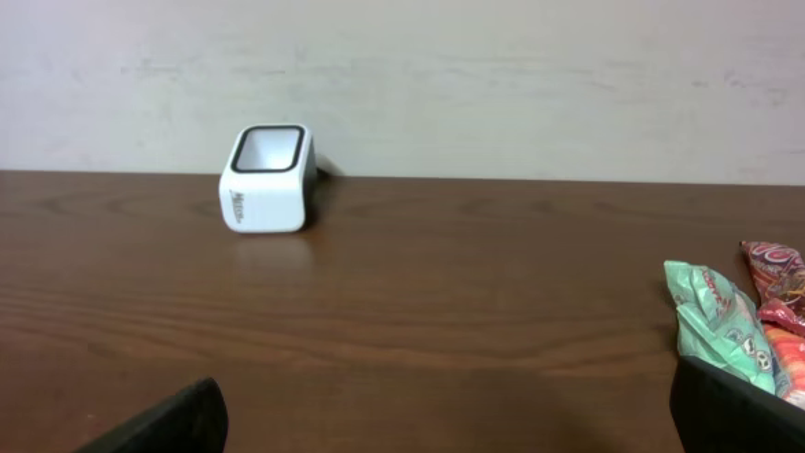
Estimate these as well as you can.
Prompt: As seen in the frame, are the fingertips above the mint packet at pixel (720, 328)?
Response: No.

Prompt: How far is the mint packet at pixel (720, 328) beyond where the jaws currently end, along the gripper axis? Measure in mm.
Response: I'd say 174 millimeters.

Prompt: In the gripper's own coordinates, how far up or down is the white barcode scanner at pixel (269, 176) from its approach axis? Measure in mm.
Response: Shift 53 millimeters down.

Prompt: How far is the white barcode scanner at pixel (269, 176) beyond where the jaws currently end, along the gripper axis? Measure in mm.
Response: I'd say 370 millimeters.

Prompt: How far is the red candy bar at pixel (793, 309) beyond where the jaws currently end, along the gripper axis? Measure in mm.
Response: I'd say 201 millimeters.

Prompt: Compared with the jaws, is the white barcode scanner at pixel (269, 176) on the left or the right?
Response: Left, judging by the image.

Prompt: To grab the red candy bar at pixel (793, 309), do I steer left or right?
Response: Going by the photo, right.

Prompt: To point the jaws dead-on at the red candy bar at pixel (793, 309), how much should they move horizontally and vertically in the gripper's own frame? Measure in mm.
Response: Move the gripper 258 millimeters to the right and 104 millimeters down.

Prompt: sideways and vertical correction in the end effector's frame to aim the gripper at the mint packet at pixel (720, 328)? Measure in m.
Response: The sideways and vertical offset from the gripper's axis to the mint packet at pixel (720, 328) is 0.189 meters to the right and 0.101 meters down.

